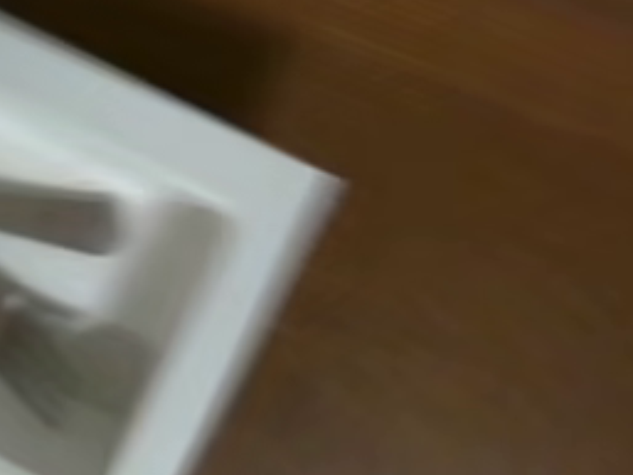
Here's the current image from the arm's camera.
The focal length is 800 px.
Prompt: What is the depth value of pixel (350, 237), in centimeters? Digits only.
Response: 27.6

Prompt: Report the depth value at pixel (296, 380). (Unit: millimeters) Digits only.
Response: 276

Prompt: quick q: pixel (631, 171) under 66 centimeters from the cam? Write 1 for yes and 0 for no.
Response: 1

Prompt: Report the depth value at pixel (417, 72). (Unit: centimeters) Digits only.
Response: 27.7

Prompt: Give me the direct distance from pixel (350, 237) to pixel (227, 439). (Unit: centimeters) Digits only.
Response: 8.1

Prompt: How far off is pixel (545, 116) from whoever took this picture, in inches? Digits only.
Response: 11.0

